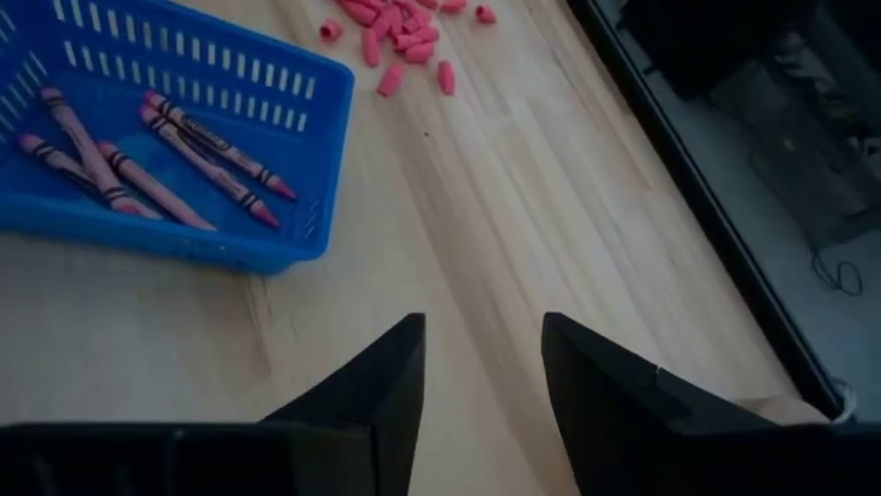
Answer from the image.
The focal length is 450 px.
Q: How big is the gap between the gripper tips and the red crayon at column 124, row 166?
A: 8 inches
